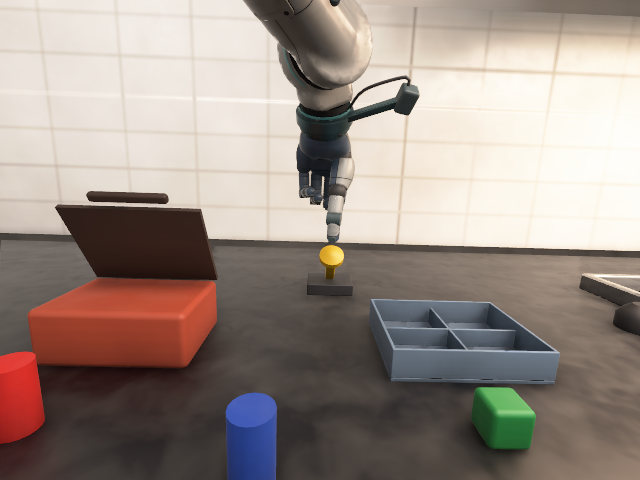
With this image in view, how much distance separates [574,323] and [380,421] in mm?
343

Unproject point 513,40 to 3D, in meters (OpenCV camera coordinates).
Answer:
(0.424, -0.437, 0.718)

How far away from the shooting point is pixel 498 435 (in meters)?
0.220

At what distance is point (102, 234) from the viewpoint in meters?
0.342

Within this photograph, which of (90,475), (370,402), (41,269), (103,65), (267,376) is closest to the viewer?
(90,475)

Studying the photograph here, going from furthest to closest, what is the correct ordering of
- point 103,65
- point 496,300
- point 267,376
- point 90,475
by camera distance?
point 103,65 > point 496,300 > point 267,376 > point 90,475

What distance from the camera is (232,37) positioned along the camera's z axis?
708 millimetres

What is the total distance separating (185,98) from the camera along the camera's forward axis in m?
0.731

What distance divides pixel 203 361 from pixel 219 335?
0.052m

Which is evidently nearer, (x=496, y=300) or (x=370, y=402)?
(x=370, y=402)

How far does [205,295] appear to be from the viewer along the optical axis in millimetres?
348

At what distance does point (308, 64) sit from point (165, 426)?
1.031 feet

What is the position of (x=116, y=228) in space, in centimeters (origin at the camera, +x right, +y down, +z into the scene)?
(-20.9, -1.2, 33.6)

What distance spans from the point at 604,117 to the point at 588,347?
2.160 feet

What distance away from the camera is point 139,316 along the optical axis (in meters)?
0.290

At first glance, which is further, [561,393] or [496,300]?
[496,300]

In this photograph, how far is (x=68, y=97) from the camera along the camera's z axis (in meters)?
0.727

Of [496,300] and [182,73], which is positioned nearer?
[496,300]

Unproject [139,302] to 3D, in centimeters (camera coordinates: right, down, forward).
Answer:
(-17.3, 6.0, 31.4)

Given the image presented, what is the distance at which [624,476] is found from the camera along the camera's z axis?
0.679 ft

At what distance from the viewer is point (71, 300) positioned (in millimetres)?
313

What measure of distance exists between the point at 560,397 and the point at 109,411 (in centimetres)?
36.6

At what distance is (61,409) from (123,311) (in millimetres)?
81
